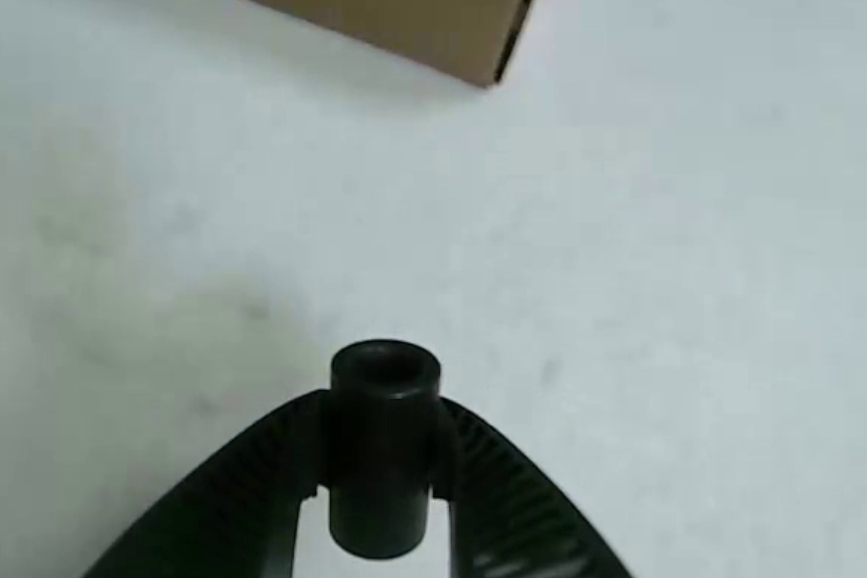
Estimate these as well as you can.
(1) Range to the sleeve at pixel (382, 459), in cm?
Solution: Around 12.0 centimetres.
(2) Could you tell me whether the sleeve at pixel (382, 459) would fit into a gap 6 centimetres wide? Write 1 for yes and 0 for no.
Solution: 1
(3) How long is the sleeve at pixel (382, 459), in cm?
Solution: Somewhere around 4.3 centimetres.
